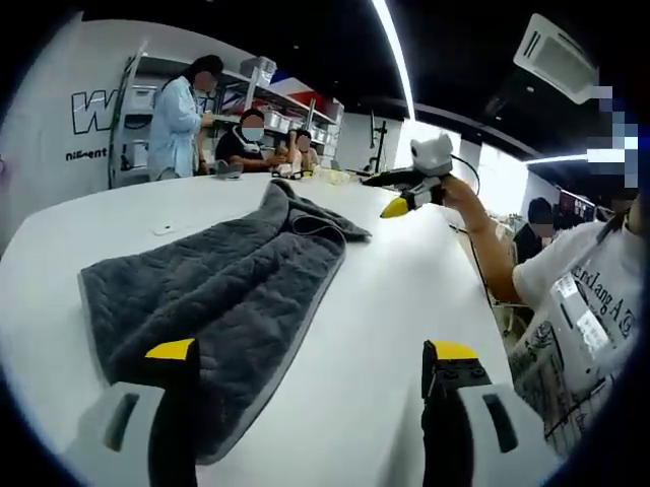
Between the surface at <285, 404> and the surface at <275, 83>, the one closer to the camera is the surface at <285, 404>.
The surface at <431, 223> lies at roughly 0.84 meters from the camera.
Between the surface at <355, 148> and the surface at <311, 405>, the object deeper in the scene is the surface at <355, 148>.
Measured from the camera, the surface at <495, 180> is 4.17 meters away.
Seen from the camera, the surface at <327, 110> lies at a depth of 4.46 meters.
The vector from the surface at <275, 83> to the surface at <431, 223> has a length of 3.91 meters.
